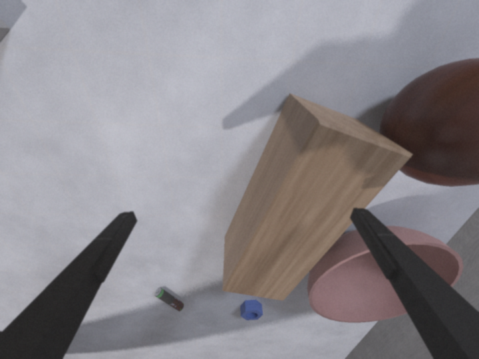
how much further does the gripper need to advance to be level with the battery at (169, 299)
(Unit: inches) Around 2.2 inches.
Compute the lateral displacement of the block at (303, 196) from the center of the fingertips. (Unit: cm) Right by 3.3 centimeters.
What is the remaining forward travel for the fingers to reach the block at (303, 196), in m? Around 0.016 meters.
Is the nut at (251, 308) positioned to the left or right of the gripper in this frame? Right.
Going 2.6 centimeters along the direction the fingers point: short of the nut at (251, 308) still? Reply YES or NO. YES.
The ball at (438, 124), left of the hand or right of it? Right.
